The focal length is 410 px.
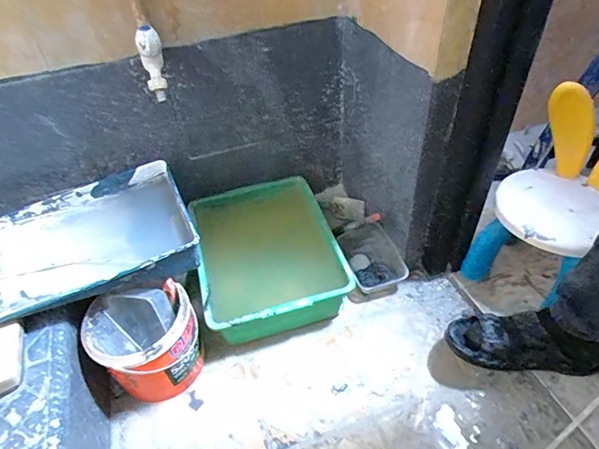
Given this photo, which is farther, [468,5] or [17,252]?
[17,252]

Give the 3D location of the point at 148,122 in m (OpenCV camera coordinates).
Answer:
(-0.334, -0.225, 0.904)

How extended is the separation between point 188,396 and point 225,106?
0.628m

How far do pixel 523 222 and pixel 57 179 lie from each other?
97.4 cm

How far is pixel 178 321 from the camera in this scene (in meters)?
0.721

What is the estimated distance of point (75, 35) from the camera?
0.725m

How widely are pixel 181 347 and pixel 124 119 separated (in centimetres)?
49.5

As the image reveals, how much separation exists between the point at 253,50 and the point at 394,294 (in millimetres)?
632

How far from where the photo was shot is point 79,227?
846 mm

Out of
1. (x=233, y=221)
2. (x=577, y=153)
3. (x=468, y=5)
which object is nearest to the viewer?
(x=468, y=5)

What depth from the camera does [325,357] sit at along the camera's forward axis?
0.862 m

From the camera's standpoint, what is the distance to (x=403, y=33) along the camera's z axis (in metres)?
0.683

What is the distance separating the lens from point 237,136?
1000 millimetres

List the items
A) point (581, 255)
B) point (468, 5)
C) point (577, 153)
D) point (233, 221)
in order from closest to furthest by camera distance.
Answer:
point (468, 5) → point (581, 255) → point (577, 153) → point (233, 221)

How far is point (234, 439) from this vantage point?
2.494 ft

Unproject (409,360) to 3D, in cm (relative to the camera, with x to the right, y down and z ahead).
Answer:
(22.5, 27.7, 84.4)

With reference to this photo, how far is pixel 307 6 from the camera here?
34.75 inches

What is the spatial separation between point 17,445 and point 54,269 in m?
0.293

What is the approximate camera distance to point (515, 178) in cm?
86.9

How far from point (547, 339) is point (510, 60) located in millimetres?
480

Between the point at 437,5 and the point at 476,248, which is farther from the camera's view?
the point at 476,248

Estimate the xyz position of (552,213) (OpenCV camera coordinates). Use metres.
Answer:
(0.486, -0.020, 0.801)
